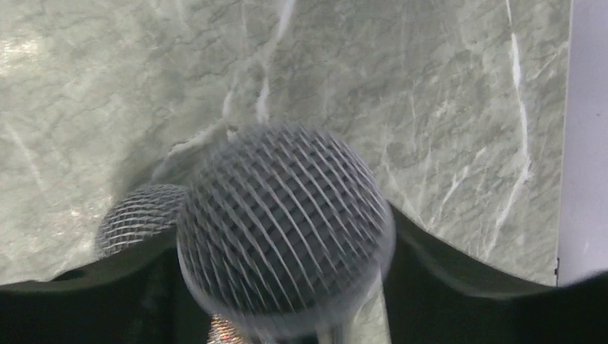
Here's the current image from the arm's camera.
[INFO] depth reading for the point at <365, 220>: 120 millimeters
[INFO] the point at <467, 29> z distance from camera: 189 millimeters
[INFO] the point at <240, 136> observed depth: 176 millimeters
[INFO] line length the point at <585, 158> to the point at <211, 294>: 289 millimeters
